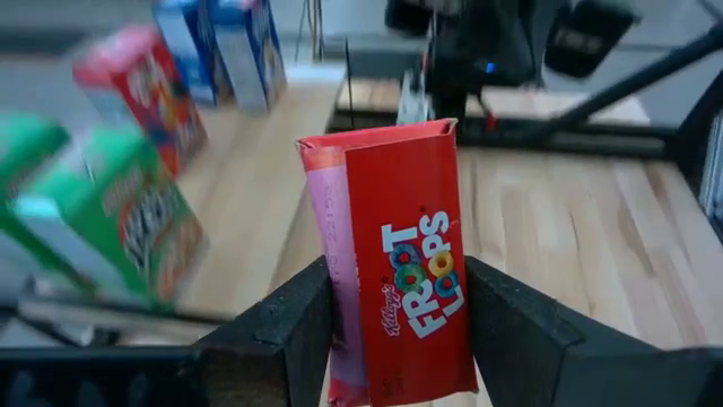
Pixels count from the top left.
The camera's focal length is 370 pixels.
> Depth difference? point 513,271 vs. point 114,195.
24.1 cm
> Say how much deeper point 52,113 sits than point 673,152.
164.2 cm
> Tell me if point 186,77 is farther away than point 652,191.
No
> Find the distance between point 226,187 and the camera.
36.9 cm
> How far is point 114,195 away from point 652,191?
65.6 cm
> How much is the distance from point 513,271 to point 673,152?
35.0 cm
